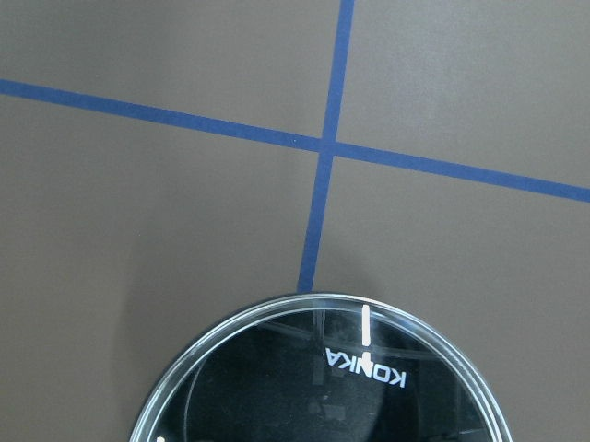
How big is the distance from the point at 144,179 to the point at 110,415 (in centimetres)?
15.2

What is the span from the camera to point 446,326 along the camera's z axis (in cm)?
28.9

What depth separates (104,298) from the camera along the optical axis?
27.4 centimetres

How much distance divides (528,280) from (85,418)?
0.305m

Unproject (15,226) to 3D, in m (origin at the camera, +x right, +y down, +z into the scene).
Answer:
(-0.180, 0.003, 0.274)

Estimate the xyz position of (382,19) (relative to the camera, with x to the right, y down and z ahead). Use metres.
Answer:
(0.063, -0.146, 0.308)

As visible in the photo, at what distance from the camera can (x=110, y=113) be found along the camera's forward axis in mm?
287

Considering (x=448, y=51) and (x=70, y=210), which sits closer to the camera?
(x=70, y=210)

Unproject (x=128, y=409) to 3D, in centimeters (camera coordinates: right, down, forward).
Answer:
(-10.4, 11.7, 26.8)

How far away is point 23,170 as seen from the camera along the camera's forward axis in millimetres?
278

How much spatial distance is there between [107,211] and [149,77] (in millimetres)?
95

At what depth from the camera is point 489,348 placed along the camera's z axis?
289mm

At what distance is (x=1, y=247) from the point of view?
27.2 cm

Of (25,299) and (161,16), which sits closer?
(25,299)

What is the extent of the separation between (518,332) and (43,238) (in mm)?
322

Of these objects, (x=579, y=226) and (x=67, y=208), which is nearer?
(x=67, y=208)

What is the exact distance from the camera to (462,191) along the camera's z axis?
0.299 meters

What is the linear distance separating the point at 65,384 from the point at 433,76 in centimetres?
32.1

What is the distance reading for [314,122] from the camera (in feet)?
0.972

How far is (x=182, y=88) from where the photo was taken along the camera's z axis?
11.49 inches
